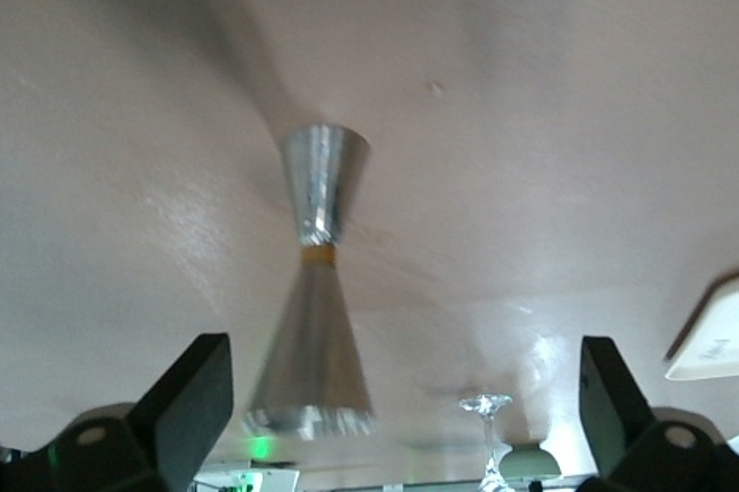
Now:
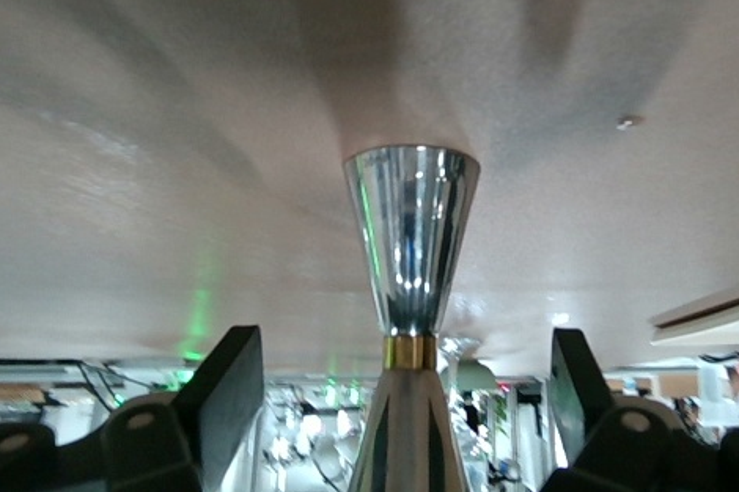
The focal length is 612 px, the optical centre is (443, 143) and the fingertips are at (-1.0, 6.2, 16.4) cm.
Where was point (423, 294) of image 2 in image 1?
[321, 219]
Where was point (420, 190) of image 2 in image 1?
[317, 151]
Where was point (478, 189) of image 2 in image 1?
[374, 163]
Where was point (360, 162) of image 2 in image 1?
[287, 143]
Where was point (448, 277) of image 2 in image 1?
[348, 212]
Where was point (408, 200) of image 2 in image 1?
[311, 159]
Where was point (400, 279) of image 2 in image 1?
[308, 213]
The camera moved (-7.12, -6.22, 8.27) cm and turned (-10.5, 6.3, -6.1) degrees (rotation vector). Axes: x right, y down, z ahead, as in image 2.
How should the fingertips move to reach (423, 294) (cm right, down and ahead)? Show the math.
Match in image 1: (321, 219)
Lens distortion: small
With the camera's turn undone = (321, 219) rotated by (10.5, -6.3, 6.1) degrees = (248, 90)
Parallax in y = 90 − 294 = -204 px
Pixels from centre = 90 − 143 = -53 px
Depth = (focal length × move down − pixels from centre × move ahead) ÷ parallax = (612 × (-6.22) − (-53) × 8.27) ÷ (-204) = (-3806.64 − (-438.31)) ÷ (-204) = -3368.33 ÷ (-204) = 16.5 cm
Right of the camera = (x − centre x) × depth ÷ focal length = (423 − 443) × 16.5 ÷ 612 = -0.5 cm
Down from the camera = (y − centre y) × depth ÷ focal length = (294 − 143) × 16.5 ÷ 612 = 4.1 cm
From the fingertips = (right, down, depth) − fingertips = (-0.5, 4.1, 16.5) − (-1.0, 6.2, 16.4) = (0.5, -2.1, 0.1) cm
Between the fingers? no
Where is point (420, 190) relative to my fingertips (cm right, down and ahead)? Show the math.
Match in image 1: (317, 151)
Lens distortion: small
With the camera's turn undone = (317, 151) rotated by (10.5, -6.3, 6.1) degrees = (248, 19)
Parallax in x = 248 − 420 = -172 px
Pixels from centre = 248 − 443 = -195 px
Depth = (focal length × move right − pixels from centre × move ahead) ÷ parallax = (612 × (-7.12) − (-195) × 8.27) ÷ (-172) = (-4357.44 − (-1612.65)) ÷ (-172) = -2744.79 ÷ (-172) = 16.0 cm
Right of the camera = (x − centre x) × depth ÷ focal length = (420 − 443) × 16.0 ÷ 612 = -0.6 cm
Down from the camera = (y − centre y) × depth ÷ focal length = (190 − 143) × 16.0 ÷ 612 = 1.2 cm
From the fingertips = (right, down, depth) − fingertips = (-0.6, 1.2, 16.0) − (-1.0, 6.2, 16.4) = (0.4, -5.0, -0.4) cm
Between the fingers? no
